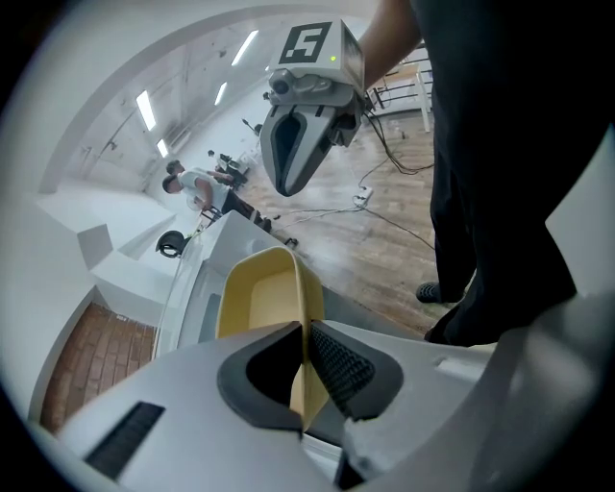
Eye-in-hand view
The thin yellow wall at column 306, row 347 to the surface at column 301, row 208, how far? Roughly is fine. 194 cm
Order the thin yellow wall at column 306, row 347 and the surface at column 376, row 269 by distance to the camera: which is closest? the thin yellow wall at column 306, row 347
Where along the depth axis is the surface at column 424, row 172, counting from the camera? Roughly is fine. 107 cm
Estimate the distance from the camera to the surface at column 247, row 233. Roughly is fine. 25 cm
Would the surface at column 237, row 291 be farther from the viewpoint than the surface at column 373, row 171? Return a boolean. false
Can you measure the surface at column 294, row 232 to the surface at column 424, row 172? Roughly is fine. 155 cm
